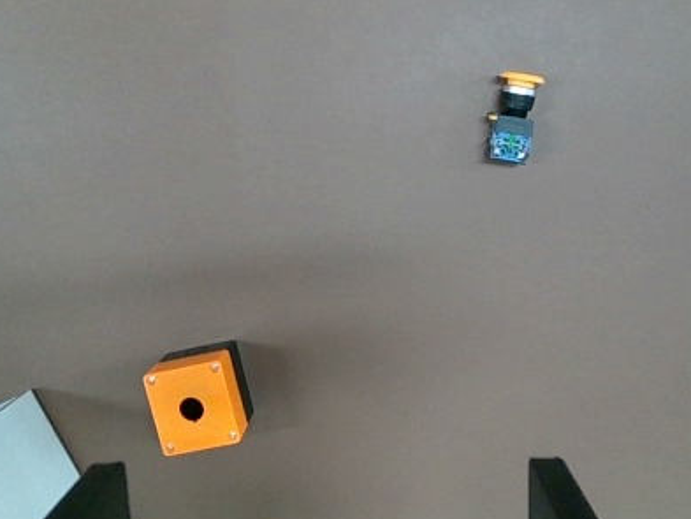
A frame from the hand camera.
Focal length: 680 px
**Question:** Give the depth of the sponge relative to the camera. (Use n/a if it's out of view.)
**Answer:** n/a

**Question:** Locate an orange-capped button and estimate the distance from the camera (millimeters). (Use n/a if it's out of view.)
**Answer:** 516,120, 576 millimeters

